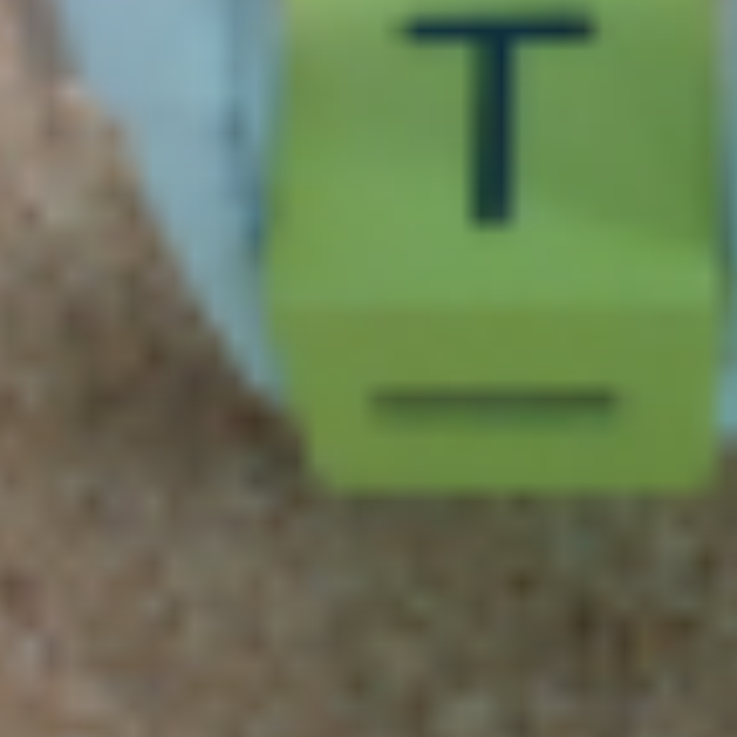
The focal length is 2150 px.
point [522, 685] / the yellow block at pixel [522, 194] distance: 41 millimetres
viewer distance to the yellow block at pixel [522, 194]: 164 millimetres
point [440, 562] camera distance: 183 millimetres
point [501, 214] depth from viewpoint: 164 millimetres
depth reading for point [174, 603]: 185 millimetres
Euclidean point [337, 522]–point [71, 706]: 26 millimetres
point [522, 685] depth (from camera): 177 millimetres
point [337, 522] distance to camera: 186 millimetres
